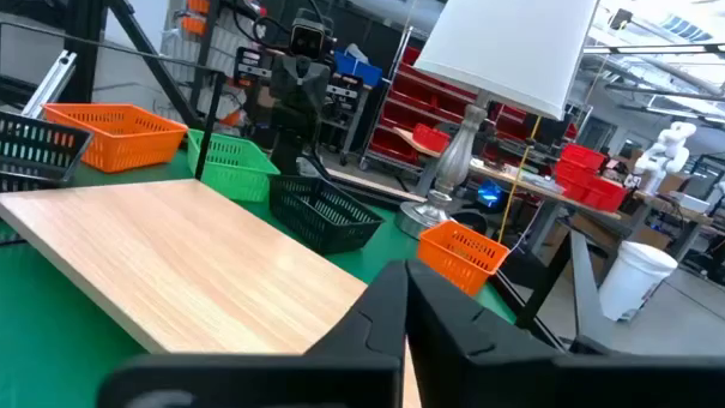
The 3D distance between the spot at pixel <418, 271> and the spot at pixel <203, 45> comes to 9.0 ft.
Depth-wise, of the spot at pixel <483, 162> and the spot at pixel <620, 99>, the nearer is the spot at pixel <483, 162>.
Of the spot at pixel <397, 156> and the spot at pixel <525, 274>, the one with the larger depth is the spot at pixel <397, 156>.
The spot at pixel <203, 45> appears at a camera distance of 8.0 ft.
